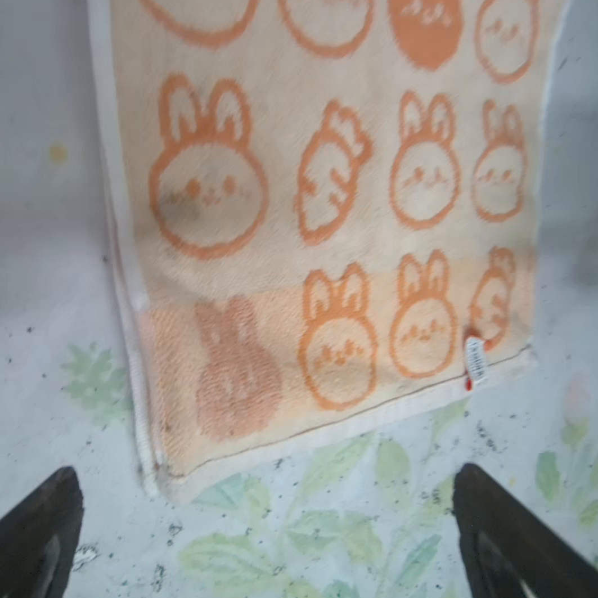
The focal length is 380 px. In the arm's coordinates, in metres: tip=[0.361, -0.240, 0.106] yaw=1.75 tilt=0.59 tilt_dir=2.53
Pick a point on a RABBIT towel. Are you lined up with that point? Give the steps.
RABBIT towel: pixel (323, 88)
Where the gripper would land: (188, 386)
Offset right in the picture ~ 0.060 m
Offset up in the picture ~ 0.124 m
Picture right, in the arm's axes = (cos(yaw), sin(yaw)) = (cos(1.75), sin(1.75)) = (-0.178, 0.984)
Picture up, in the arm's axes = (-sin(yaw), cos(yaw)) = (-0.984, -0.178)
Move = offset right * picture right + offset up * picture up = 0.060 * (-0.178, 0.984) + 0.124 * (-0.984, -0.178) = (-0.133, 0.037) m
Target = tip + move = (0.361, -0.240) + (-0.133, 0.037) = (0.228, -0.203) m
Length of the move = sqrt((-0.133)**2 + 0.037**2) = 0.138 m
Lined up (within 0.02 m)? 0.138 >= 0.02, so no
